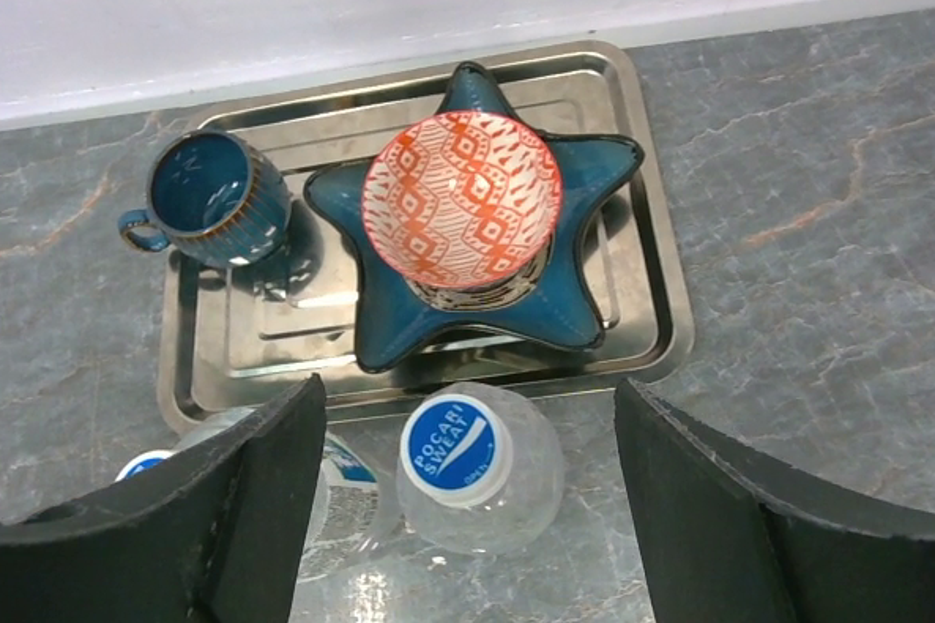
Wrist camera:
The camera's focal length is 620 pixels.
**Question:** Find the left/right offset of the red patterned bowl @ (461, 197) relative to the tips of the gripper. Tell me briefly.
**Answer:** About 0.3 inches to the left, I think.

**Question:** What is the lateral distance, with direction, from the gripper tips to the blue cap @ (454, 442)? Tell me briefly.
**Answer:** For the blue cap @ (454, 442): 0.2 inches to the left.

**Question:** What's the straight-line gap from fingertip to the metal tray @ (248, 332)? Tell me briefly.
**Answer:** 12.4 inches, roughly.

**Question:** If we only count the gripper's forward direction, how far is the red patterned bowl from the fingertips? Answer in a sentence.
**Answer:** I'd say 9.5 inches.

